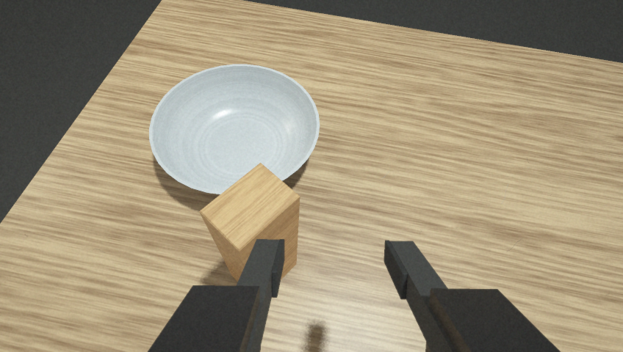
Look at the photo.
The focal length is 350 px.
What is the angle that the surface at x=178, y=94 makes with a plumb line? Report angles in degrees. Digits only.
26
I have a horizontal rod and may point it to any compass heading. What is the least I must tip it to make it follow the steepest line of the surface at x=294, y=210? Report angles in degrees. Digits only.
90
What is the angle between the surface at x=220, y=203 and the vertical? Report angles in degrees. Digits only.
90
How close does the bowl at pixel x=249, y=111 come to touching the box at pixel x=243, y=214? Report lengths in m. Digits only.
0.031
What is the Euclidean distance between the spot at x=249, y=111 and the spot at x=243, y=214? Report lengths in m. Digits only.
0.235
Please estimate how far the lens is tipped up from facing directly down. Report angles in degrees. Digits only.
32
